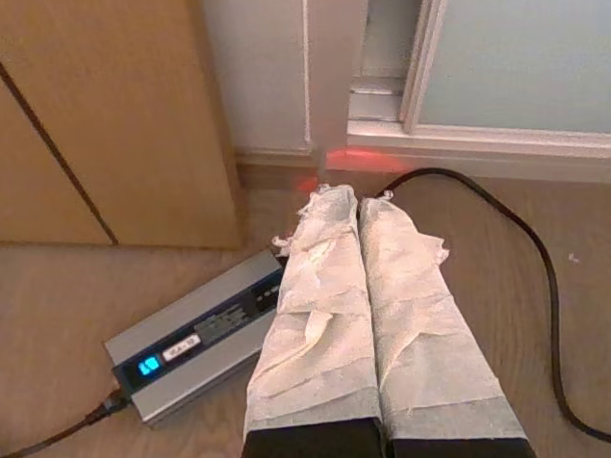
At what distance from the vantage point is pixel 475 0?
0.605 meters

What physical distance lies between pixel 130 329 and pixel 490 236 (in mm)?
459

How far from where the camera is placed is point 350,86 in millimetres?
700

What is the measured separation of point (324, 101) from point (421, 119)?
0.138m

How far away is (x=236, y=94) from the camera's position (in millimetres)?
701

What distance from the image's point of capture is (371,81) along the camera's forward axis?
32.52 inches

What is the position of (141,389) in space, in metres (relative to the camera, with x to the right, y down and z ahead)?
(-0.178, 0.173, 0.669)

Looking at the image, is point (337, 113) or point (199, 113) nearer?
point (199, 113)

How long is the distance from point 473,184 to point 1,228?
1.969ft

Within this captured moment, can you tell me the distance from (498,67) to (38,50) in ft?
1.539

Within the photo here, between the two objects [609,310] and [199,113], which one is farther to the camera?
[609,310]

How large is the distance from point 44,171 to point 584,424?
25.48 inches

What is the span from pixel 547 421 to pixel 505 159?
327mm

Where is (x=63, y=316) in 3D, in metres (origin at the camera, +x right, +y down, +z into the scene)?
(-0.298, 0.107, 0.760)

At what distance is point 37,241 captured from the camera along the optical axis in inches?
30.41

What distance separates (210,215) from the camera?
704 mm

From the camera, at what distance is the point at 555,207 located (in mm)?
826

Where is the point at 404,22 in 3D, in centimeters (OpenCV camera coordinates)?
(11.7, -24.6, 74.8)

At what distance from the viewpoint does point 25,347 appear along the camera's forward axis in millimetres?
743

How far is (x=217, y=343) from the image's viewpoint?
0.694 meters

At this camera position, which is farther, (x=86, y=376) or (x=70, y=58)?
(x=86, y=376)
